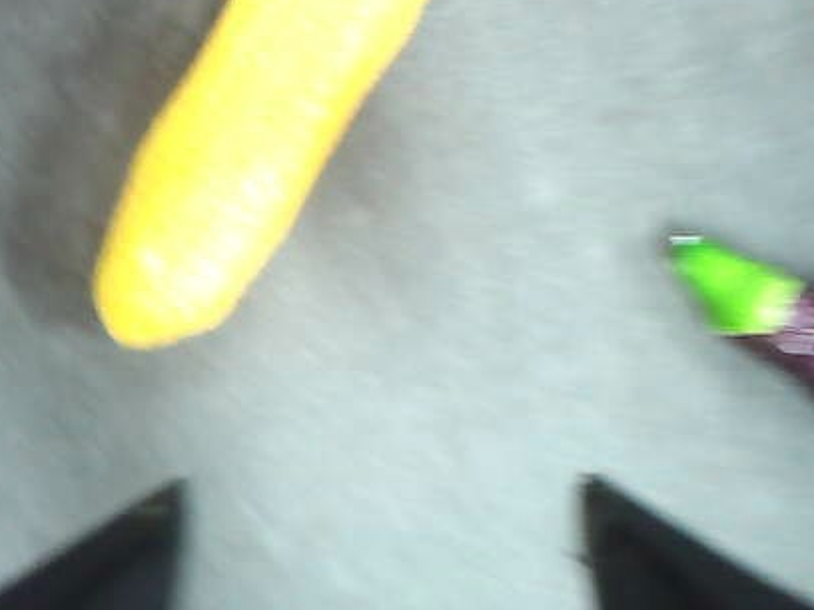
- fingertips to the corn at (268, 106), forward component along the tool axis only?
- Approximately 10.2 centimetres
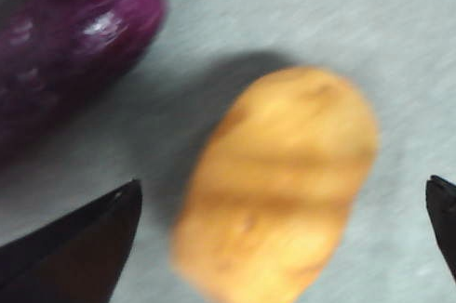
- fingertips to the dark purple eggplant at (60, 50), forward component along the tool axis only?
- Approximately 2.9 centimetres
